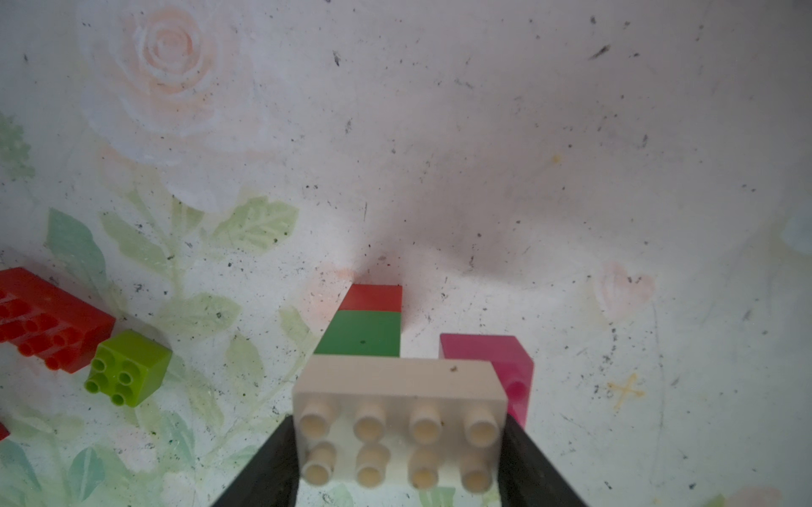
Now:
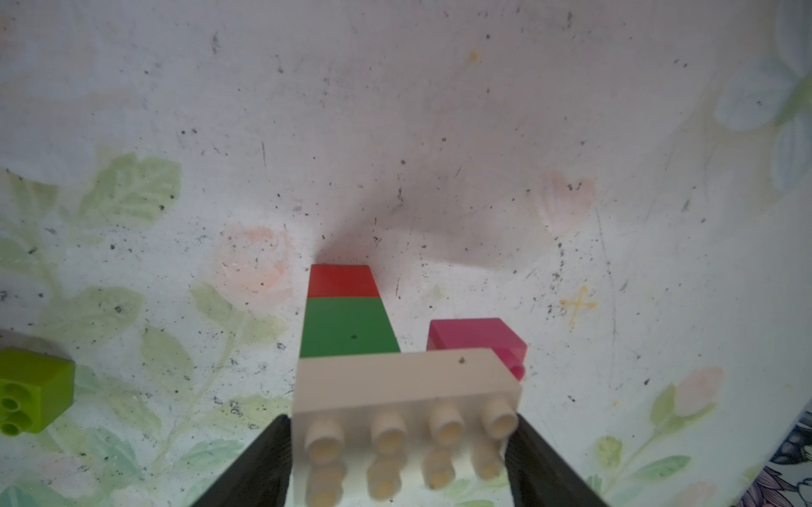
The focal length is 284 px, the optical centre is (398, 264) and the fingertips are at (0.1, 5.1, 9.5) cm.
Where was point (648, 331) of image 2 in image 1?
[698, 433]
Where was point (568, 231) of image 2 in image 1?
[623, 319]
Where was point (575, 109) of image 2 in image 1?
[644, 211]
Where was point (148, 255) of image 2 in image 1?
[254, 276]
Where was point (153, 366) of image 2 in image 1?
[231, 368]
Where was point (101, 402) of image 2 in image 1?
[182, 390]
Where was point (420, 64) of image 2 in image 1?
[508, 158]
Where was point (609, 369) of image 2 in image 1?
[651, 462]
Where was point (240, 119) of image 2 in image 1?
[353, 183]
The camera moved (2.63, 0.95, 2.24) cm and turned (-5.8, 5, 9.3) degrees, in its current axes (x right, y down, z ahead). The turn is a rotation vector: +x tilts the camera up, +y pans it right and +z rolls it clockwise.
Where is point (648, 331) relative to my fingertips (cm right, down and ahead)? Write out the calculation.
Same point in image 1: (698, 433)
Lens distortion: small, but non-square pixels can throw off triangulation
Depth ≈ 19.9 cm
Right of the camera ≈ 17.6 cm
Down from the camera ≈ 4.4 cm
From the fingertips = (right, down, depth) - fingertips = (17.6, 4.4, 19.9) - (0.1, 5.1, 9.5) = (17.5, -0.7, 10.4) cm
Between the fingers? no
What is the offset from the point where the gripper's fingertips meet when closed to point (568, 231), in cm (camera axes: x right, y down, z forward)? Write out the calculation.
Same point in image 1: (623, 319)
Lens distortion: small, but non-square pixels can throw off triangulation
Depth ≈ 16.9 cm
Right of the camera ≈ 10.1 cm
Down from the camera ≈ -1.8 cm
From the fingertips = (right, down, depth) - fingertips = (10.1, -1.8, 16.9) - (0.1, 5.1, 9.5) = (10.0, -6.9, 7.4) cm
Between the fingers? no
